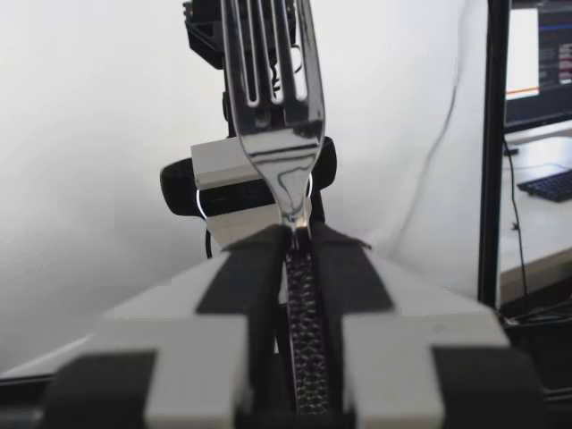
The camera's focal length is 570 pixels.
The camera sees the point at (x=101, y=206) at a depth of 75.8 centimeters.
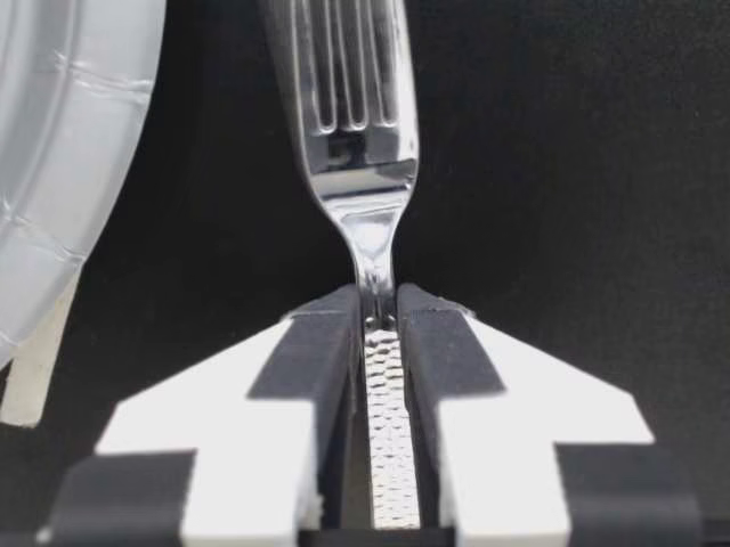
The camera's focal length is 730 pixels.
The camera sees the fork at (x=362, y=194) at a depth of 13.3 centimeters.
